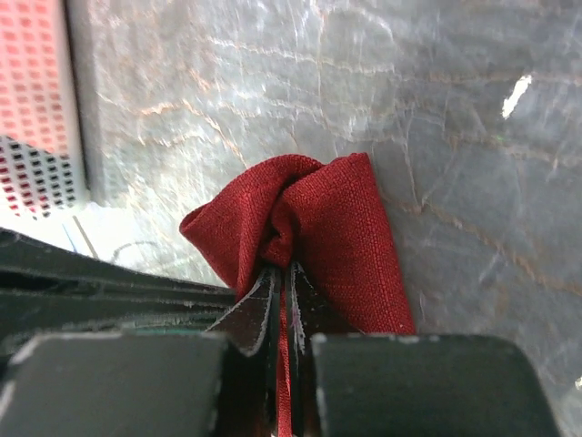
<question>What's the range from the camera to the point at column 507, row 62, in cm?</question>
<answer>8.4 centimeters.</answer>
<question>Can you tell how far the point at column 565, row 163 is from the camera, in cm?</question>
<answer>8.0 centimeters.</answer>
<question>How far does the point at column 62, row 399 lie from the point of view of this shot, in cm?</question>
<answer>3.1 centimeters.</answer>
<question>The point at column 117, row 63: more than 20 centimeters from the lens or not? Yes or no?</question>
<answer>Yes.</answer>
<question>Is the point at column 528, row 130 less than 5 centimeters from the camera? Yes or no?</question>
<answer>No.</answer>
